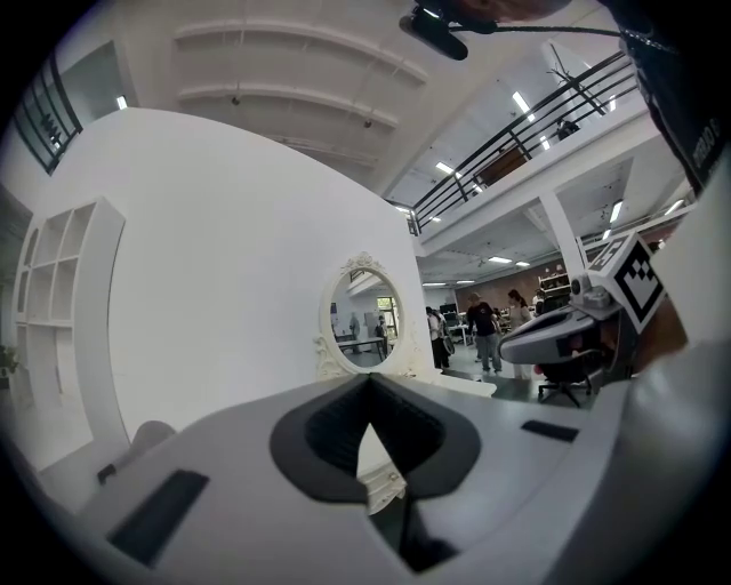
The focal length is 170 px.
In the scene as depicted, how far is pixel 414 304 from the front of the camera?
1139 millimetres

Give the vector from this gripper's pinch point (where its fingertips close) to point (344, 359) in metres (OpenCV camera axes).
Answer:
(-0.114, 0.297, 0.738)

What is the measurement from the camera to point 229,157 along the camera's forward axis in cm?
79.4

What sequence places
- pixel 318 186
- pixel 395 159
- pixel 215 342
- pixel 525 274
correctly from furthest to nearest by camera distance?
pixel 525 274 → pixel 395 159 → pixel 318 186 → pixel 215 342

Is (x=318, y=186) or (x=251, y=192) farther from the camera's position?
(x=318, y=186)

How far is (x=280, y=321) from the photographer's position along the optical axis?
79.2cm

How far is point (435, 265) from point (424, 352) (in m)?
3.814

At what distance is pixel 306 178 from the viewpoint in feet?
3.330

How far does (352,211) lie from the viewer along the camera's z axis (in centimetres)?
111.4

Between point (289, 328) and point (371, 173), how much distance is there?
5.845 m

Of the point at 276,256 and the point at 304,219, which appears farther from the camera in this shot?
the point at 304,219

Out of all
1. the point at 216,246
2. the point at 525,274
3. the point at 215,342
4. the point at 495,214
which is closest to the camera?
the point at 215,342

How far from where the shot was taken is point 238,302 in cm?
72.2

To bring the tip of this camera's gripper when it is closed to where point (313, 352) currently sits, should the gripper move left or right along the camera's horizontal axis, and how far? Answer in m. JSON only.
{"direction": "left", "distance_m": 0.270}

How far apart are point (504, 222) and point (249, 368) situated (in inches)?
154.28

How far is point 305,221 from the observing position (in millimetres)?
953

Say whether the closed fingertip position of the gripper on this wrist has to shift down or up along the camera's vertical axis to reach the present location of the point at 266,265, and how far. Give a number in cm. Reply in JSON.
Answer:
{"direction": "up", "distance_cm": 18.6}

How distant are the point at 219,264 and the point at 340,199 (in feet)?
2.769

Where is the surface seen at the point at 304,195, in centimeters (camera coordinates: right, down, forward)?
(-38.5, -60.6, 98.2)

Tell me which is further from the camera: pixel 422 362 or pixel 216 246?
pixel 422 362

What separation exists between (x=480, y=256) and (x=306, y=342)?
5.033 metres

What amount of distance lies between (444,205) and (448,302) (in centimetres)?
364.6

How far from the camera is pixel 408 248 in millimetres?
1270

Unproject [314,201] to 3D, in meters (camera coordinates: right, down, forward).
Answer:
(-0.321, -0.573, 1.006)

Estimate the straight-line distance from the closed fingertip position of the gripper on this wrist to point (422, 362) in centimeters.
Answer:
107.0

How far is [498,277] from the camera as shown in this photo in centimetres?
542.1

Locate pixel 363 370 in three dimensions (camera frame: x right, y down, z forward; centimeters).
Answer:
(-0.7, 42.7, 87.7)
